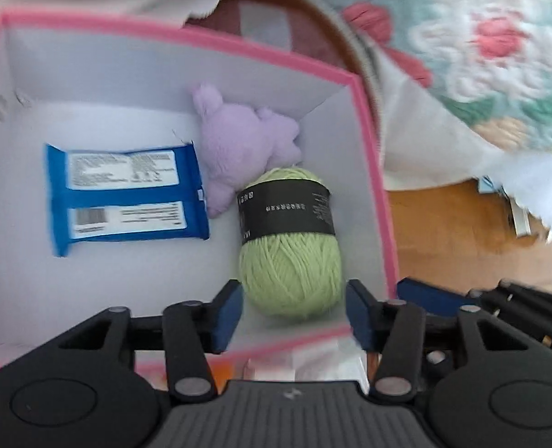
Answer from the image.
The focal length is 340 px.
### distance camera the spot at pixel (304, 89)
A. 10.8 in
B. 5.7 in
A. 10.8 in

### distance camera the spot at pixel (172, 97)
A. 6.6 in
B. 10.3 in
B. 10.3 in

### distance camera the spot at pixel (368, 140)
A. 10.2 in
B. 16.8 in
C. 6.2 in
A. 10.2 in

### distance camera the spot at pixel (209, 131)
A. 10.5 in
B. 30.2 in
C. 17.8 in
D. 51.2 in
A. 10.5 in

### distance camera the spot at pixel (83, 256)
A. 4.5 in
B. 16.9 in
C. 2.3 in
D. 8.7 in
D. 8.7 in

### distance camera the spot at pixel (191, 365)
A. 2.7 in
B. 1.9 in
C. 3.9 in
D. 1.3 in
A. 2.7 in

